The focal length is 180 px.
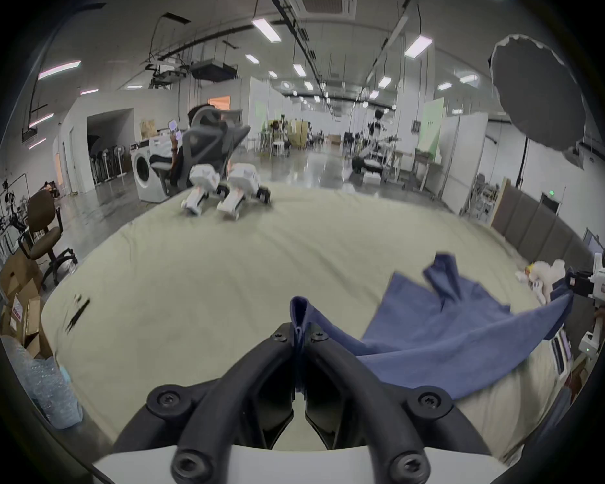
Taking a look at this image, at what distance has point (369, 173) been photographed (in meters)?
3.166

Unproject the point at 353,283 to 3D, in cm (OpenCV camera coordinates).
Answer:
(11.4, 9.2, 39.3)

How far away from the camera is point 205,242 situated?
0.478m

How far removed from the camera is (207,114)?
2.610 feet

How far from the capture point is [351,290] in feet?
1.233

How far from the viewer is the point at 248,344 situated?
0.254m

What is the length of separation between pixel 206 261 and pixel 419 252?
629mm

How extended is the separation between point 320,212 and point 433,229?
0.519 metres

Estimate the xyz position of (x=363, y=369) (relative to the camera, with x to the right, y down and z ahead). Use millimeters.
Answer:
(25, 51, 60)

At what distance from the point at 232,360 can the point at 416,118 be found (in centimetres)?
644.2

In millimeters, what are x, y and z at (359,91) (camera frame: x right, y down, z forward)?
(2156, -5630, 5156)

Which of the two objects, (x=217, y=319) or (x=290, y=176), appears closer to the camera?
(x=217, y=319)

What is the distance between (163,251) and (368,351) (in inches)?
21.64

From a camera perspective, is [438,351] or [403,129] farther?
[403,129]

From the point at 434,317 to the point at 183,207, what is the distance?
844mm

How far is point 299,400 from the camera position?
7.40 inches

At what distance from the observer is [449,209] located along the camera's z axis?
2.445 metres

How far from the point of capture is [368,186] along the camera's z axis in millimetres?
3034

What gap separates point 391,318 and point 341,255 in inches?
8.46

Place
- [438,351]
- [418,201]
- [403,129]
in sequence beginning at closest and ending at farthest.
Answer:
[438,351], [418,201], [403,129]

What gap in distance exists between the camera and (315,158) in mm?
4975

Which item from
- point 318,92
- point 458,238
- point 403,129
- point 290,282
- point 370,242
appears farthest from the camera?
point 318,92

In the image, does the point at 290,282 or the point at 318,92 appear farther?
the point at 318,92
